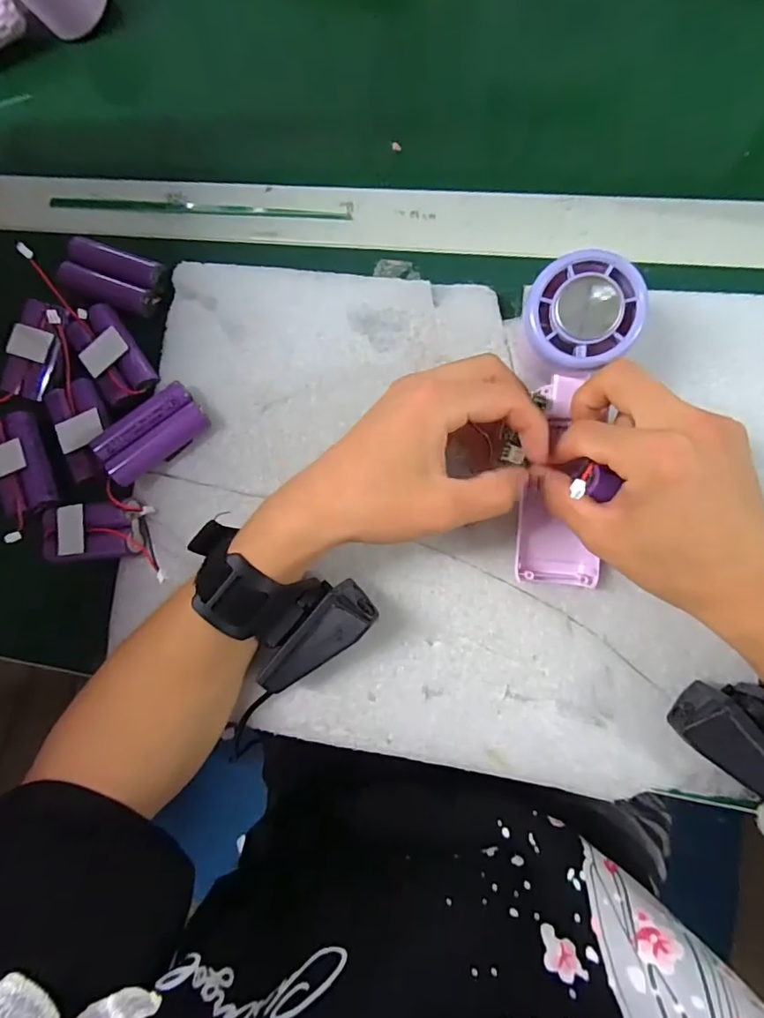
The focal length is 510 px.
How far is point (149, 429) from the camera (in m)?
0.30
